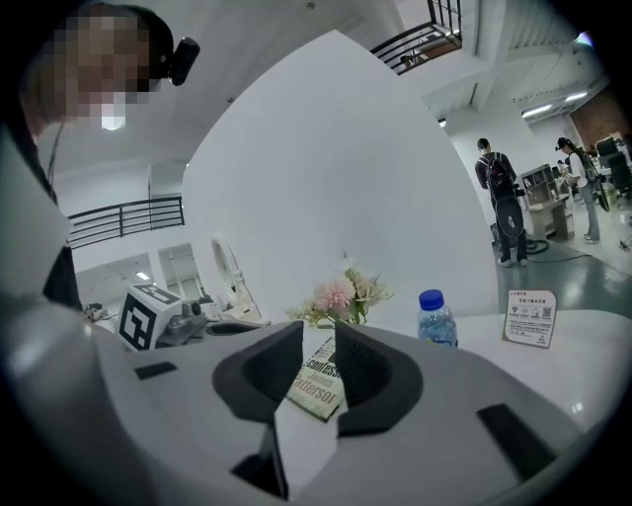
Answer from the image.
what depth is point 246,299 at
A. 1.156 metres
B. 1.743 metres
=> A
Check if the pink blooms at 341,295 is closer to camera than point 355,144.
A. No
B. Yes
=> B
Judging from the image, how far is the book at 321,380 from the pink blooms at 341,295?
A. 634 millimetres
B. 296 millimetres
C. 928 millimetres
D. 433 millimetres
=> B
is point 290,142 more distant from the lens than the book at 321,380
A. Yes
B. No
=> A
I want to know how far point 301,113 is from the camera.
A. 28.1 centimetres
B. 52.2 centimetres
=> B
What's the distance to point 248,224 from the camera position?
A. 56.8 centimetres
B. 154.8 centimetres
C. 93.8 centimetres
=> C
